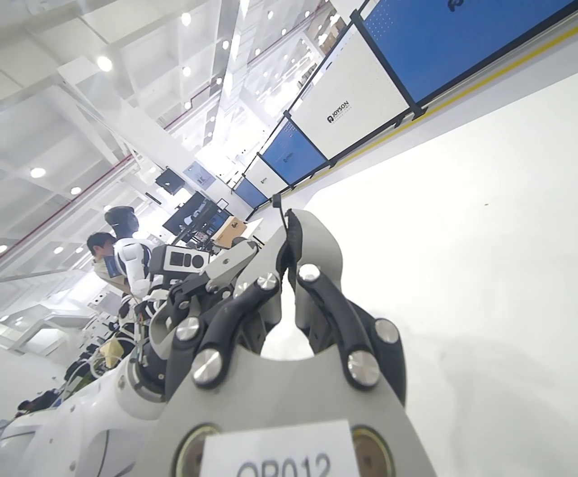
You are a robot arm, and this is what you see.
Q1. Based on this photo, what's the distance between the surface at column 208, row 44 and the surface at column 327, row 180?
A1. 374 cm

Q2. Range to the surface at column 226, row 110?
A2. 511 cm

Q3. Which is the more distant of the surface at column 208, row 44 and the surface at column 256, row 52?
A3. the surface at column 256, row 52

